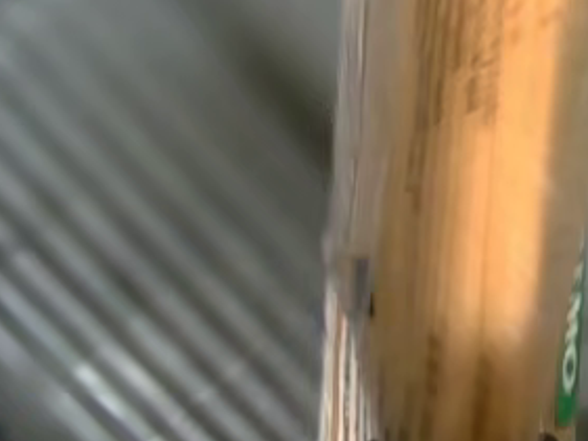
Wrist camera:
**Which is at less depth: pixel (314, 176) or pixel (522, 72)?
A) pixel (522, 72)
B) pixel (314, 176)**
A

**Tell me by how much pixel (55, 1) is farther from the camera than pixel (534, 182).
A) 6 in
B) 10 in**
A

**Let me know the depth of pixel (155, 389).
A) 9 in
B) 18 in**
A

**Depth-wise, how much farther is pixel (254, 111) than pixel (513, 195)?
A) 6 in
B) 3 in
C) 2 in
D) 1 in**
A

